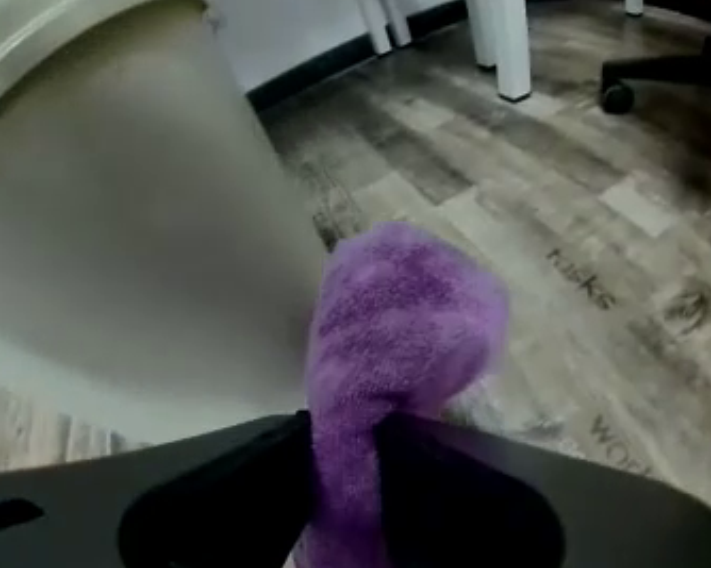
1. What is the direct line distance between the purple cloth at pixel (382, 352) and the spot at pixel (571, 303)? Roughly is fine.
334 mm
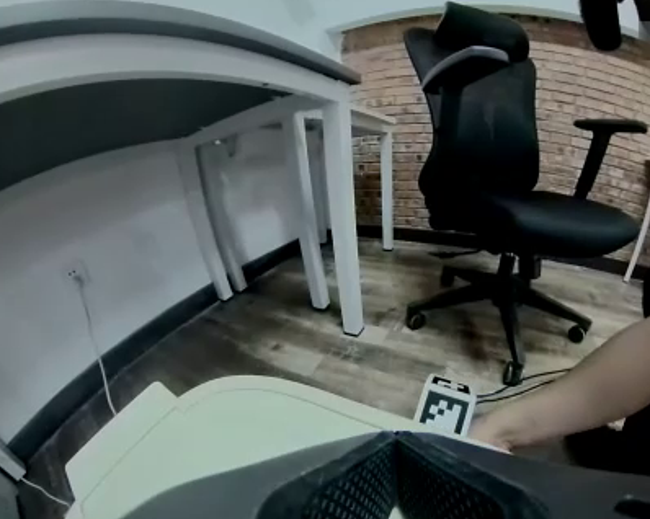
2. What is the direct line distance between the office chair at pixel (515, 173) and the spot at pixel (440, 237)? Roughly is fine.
806 mm
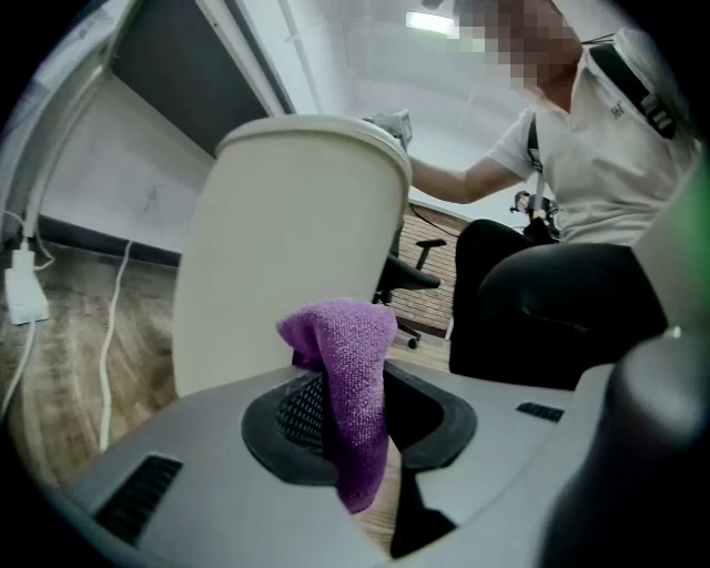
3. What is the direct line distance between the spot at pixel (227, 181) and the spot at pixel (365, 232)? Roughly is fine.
149 mm
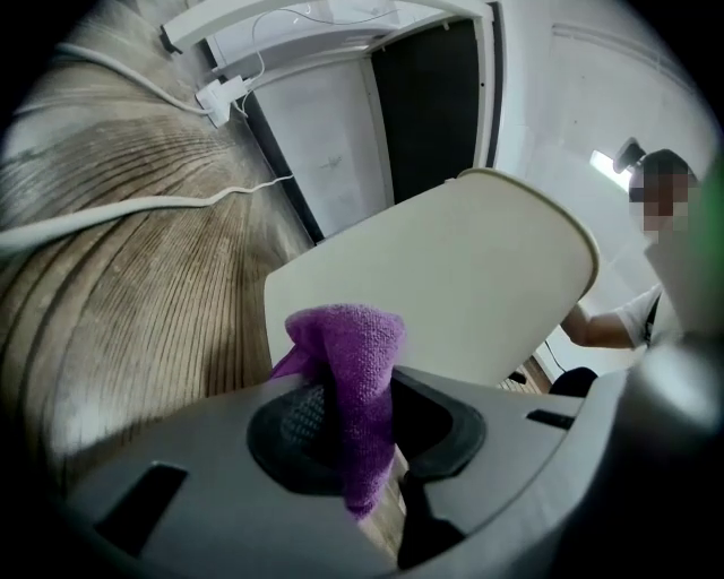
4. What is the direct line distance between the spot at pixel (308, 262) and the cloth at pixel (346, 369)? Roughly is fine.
145 mm
